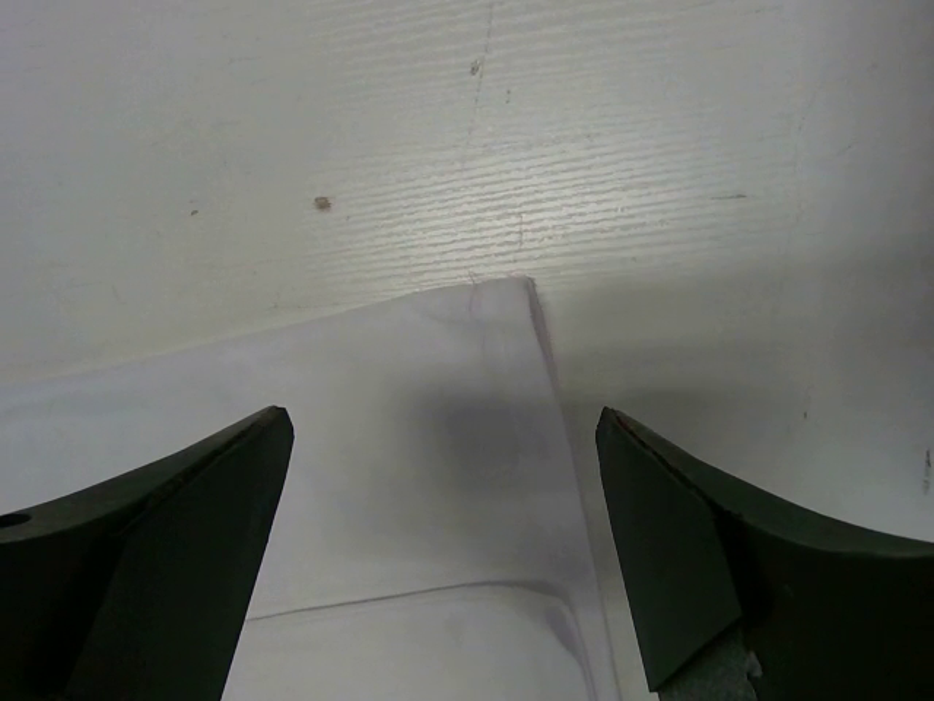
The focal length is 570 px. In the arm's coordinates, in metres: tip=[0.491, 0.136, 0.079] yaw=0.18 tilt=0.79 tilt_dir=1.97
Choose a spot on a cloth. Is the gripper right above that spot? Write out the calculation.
Cloth: pixel (432, 497)
Going straight down, the gripper lands at: (488, 383)
Gap right in the image ≈ -0.023 m
Gap up in the image ≈ -0.046 m
Image right, in the arm's axes = (cos(yaw), sin(yaw)) = (cos(0.18), sin(0.18)) = (0.984, 0.179)
Image up, in the arm's axes = (-sin(yaw), cos(yaw)) = (-0.179, 0.984)
Move = gap right * image right + gap up * image up = -0.023 * (0.984, 0.179) + (-0.046) * (-0.179, 0.984) = (-0.014, -0.049) m
New position = tip + move = (0.491, 0.136) + (-0.014, -0.049) = (0.477, 0.087) m
Length of the move = sqrt((-0.014)^2 + (-0.049)^2) = 0.051 m
Lined up (within 0.02 m)? 0.051 >= 0.02, so no
